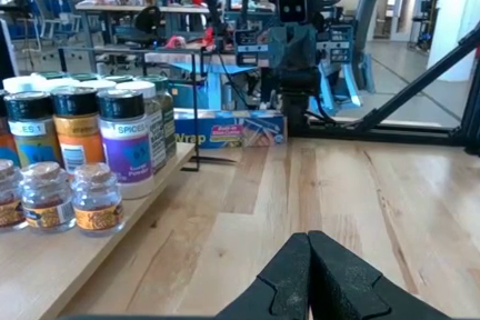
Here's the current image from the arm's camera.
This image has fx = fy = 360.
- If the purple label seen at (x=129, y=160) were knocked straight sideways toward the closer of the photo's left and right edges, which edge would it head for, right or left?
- Left
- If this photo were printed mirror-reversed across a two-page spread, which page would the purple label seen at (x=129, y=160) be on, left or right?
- Right
